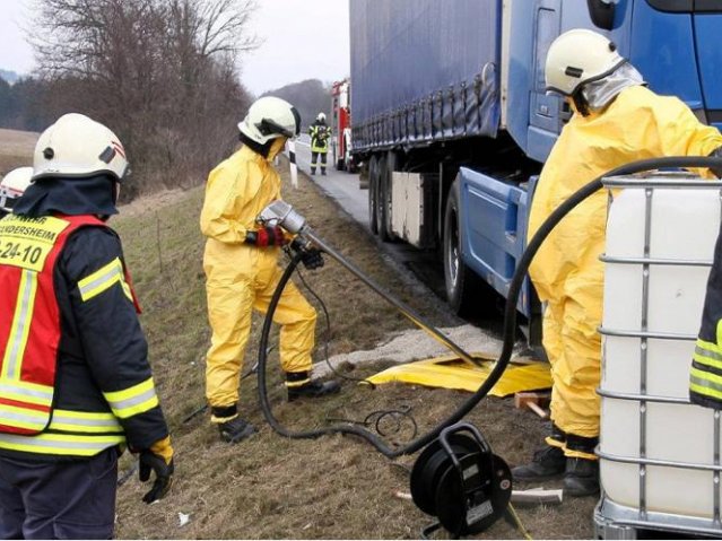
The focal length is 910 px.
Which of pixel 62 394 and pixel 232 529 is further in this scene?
pixel 232 529

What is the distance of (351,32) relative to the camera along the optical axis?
50.3 ft

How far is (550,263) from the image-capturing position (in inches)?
154

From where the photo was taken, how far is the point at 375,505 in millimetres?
4031

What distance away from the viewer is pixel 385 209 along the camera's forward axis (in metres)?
12.0

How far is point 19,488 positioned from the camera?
117 inches

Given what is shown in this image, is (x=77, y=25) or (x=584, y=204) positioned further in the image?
(x=77, y=25)

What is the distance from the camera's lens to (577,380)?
3.76 meters

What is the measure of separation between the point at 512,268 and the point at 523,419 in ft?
4.29

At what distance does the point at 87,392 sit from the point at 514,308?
1.65m

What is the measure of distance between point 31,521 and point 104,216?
101 centimetres

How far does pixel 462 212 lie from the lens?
24.0 ft

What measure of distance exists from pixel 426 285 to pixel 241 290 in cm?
431

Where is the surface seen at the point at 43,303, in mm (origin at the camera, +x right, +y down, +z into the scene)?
(-966, 100, 2767)

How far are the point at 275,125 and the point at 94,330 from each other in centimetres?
280

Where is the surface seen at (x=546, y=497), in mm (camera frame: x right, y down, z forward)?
(760, 931, 3731)

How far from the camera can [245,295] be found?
5.39 m

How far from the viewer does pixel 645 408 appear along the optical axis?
2.87 m

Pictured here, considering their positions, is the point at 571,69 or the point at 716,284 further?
the point at 571,69

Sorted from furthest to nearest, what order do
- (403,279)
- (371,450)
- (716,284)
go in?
(403,279)
(371,450)
(716,284)

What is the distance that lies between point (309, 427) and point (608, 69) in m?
2.83

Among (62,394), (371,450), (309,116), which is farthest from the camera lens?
(309,116)

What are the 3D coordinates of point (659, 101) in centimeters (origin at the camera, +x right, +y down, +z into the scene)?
(114, -65, 349)
